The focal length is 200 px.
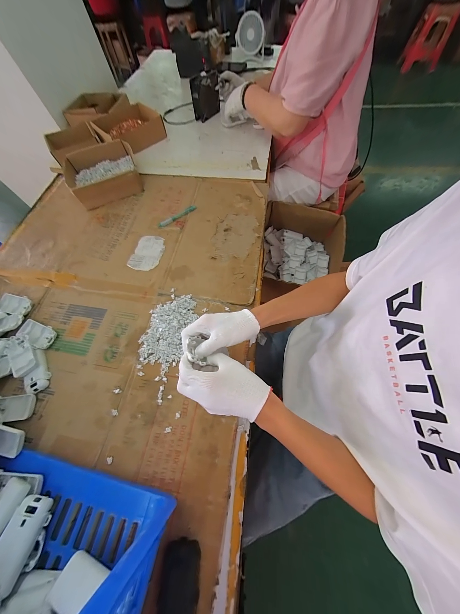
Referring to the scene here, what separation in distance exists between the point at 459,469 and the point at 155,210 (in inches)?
29.24

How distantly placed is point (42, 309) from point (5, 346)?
0.327 ft

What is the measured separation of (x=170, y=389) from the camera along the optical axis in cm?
40.2

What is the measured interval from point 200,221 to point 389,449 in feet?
2.01

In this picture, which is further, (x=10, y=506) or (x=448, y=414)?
(x=10, y=506)

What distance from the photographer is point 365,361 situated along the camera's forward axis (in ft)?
0.95

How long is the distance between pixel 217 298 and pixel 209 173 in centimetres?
45.3

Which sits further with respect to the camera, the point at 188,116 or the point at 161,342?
the point at 188,116

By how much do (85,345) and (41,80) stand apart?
142.6 centimetres

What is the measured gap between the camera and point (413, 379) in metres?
0.22

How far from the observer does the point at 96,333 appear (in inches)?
17.82

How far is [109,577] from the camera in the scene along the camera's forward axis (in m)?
0.17

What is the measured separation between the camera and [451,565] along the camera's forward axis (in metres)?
0.17

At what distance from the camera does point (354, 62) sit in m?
0.52

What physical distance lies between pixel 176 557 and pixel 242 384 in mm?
275

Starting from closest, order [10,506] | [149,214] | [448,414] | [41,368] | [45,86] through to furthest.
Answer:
[448,414]
[10,506]
[41,368]
[149,214]
[45,86]

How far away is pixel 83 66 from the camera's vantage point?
0.93m

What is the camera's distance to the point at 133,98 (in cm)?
89.5

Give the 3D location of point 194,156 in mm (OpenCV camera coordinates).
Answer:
(-122, -517, 686)

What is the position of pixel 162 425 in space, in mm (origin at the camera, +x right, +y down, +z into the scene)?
(-127, 222, 375)

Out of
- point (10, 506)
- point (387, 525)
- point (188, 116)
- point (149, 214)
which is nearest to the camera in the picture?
point (387, 525)

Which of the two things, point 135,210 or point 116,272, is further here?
point 135,210

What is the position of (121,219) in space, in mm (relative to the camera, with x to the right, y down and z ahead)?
(-326, -263, 599)
